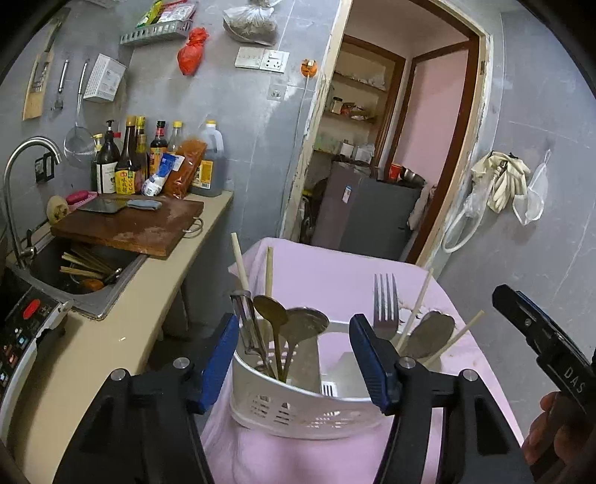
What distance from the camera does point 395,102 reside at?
5.111ft

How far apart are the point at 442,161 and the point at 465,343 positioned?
3.946ft

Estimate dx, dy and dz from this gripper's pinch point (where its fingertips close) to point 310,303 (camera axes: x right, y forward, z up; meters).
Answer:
(0.027, 0.259, -0.041)

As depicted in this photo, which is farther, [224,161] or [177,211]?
[224,161]

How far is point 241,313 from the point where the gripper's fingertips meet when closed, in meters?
0.05

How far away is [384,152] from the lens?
180.3cm

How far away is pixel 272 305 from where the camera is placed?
15.7 cm

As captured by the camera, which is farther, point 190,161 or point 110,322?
point 190,161

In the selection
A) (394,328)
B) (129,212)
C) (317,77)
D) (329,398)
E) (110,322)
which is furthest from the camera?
(317,77)

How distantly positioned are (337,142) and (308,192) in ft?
1.83

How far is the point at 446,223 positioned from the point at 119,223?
121.7cm

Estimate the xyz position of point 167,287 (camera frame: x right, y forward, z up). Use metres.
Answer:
(-0.204, 0.328, -0.046)

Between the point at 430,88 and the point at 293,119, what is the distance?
1372mm

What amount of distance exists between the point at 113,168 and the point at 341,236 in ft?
3.91

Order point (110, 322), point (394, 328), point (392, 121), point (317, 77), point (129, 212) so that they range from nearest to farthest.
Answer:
1. point (394, 328)
2. point (110, 322)
3. point (129, 212)
4. point (317, 77)
5. point (392, 121)

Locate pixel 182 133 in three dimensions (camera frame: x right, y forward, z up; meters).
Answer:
(-0.394, 0.652, 0.445)

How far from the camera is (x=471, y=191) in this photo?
2.622 ft

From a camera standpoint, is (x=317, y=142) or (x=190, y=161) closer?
(x=190, y=161)

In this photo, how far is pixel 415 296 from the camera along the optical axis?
0.49 m

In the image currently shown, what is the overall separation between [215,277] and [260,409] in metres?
0.88

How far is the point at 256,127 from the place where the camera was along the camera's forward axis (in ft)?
2.23

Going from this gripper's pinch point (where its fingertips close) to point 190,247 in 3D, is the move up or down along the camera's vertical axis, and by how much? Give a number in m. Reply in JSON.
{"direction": "up", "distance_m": 0.060}

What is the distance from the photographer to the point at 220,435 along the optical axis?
0.602 ft

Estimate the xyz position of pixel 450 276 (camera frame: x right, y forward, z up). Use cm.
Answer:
(78.8, 96.2, -8.6)

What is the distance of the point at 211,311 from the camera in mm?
1079

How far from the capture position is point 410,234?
1373 mm

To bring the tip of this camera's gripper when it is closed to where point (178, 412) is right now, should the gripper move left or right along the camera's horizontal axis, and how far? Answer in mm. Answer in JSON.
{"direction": "left", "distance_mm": 34}
